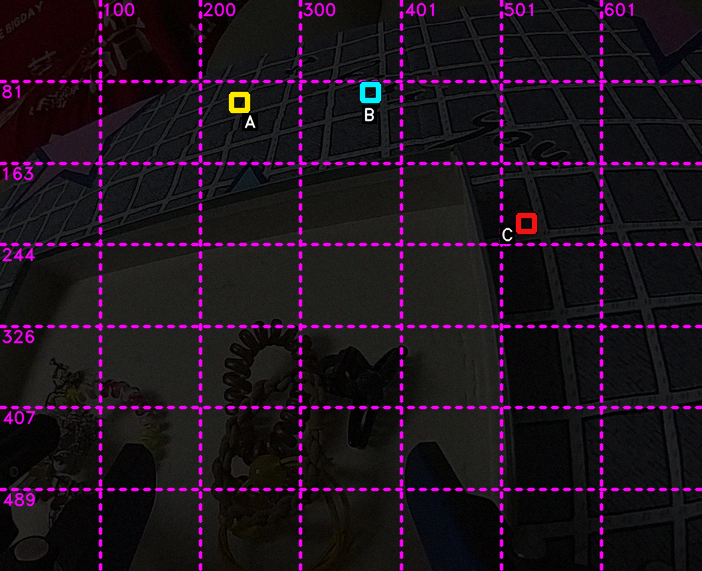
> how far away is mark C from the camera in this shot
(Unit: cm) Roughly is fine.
Mark C sits about 22 cm away.
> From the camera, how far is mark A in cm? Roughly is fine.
I'd estimate 38 cm.
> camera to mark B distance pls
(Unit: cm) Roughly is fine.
Around 33 cm.
